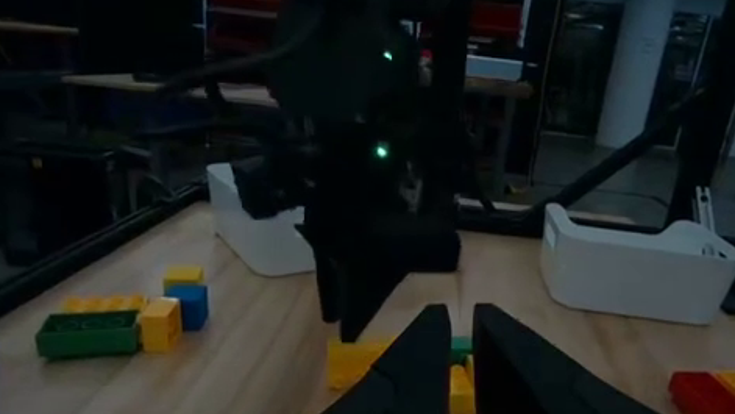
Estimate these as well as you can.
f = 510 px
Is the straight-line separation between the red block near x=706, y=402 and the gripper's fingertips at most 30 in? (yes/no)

yes

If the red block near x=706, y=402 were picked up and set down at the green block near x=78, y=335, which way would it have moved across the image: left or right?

left

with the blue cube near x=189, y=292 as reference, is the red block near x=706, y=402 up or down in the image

down

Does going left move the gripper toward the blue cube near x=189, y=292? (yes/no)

yes

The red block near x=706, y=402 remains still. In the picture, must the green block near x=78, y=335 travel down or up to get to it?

down

